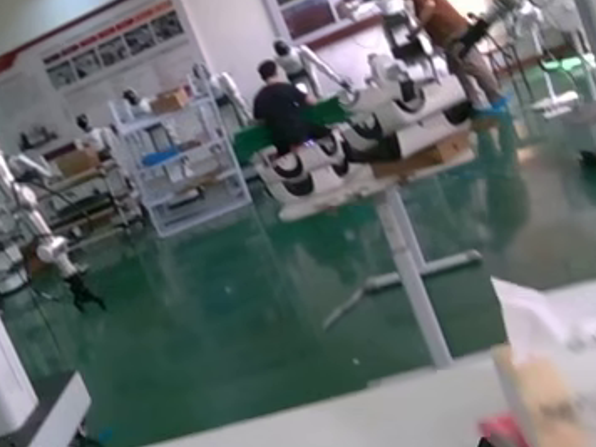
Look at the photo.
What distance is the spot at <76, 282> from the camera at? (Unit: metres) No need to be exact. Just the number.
2.67
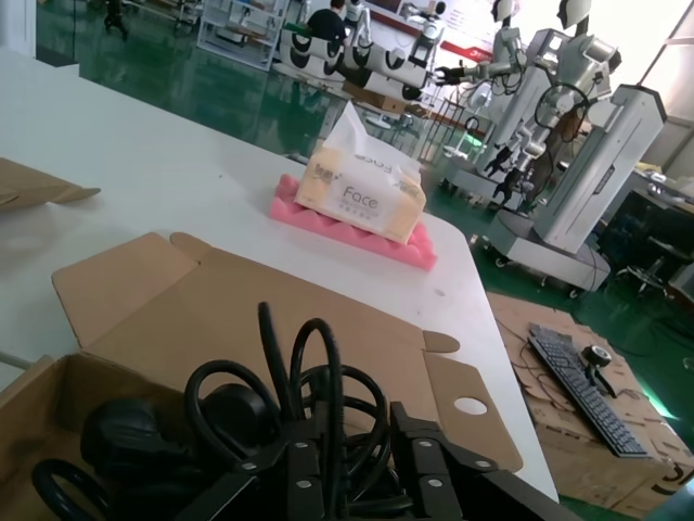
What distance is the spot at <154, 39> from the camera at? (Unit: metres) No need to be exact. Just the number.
4.74
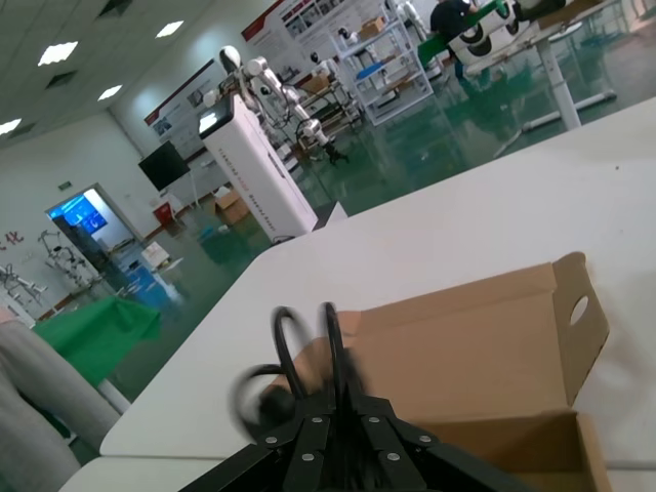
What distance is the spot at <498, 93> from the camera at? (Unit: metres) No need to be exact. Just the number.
3.90
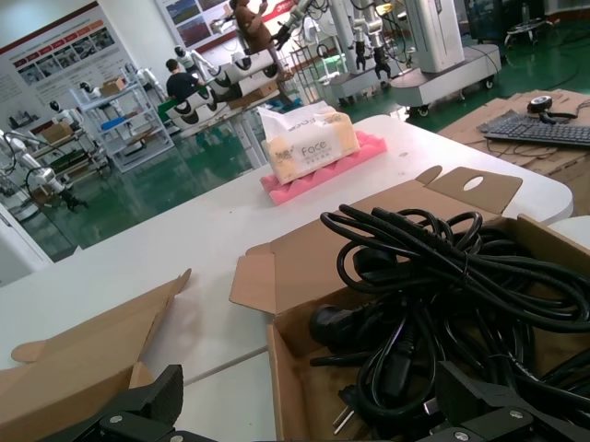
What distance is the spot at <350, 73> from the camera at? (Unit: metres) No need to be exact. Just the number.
3.19
